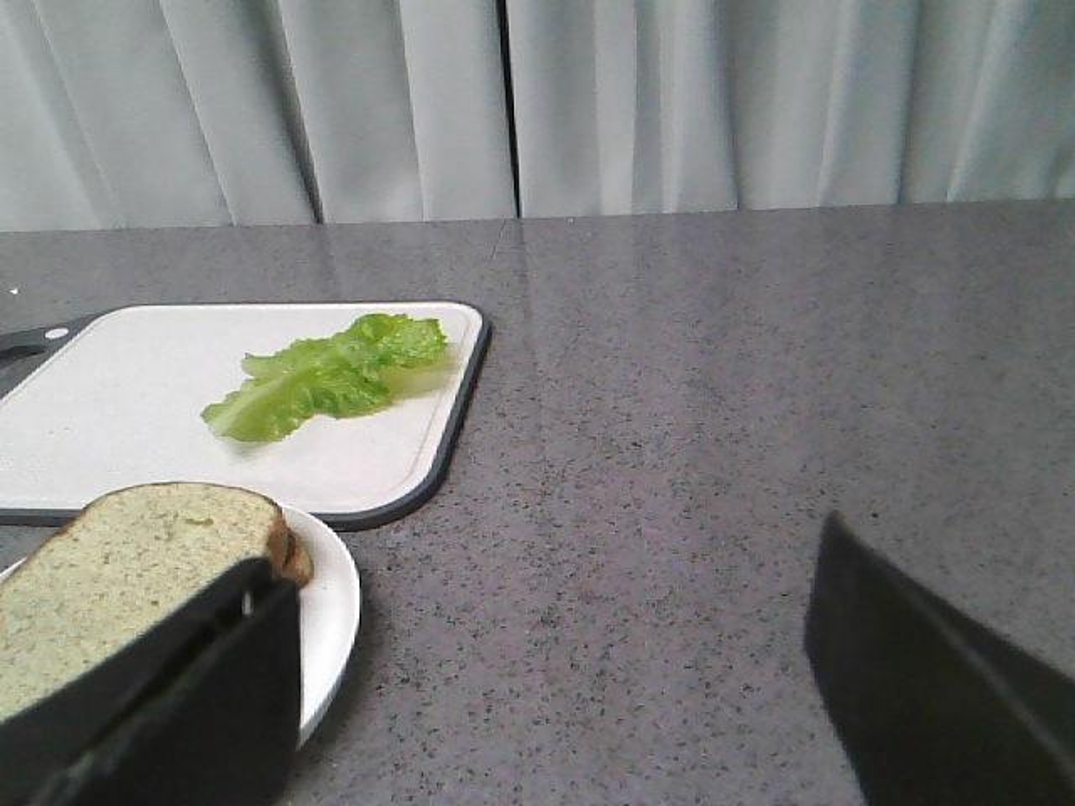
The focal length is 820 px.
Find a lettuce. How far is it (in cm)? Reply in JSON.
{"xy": [330, 376], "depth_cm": 51.0}
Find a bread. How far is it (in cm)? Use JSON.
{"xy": [146, 544], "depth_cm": 36.0}
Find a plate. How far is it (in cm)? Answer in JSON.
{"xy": [330, 603], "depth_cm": 36.4}
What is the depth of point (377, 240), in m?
0.76
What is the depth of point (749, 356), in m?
0.54
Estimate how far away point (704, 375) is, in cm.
52.1
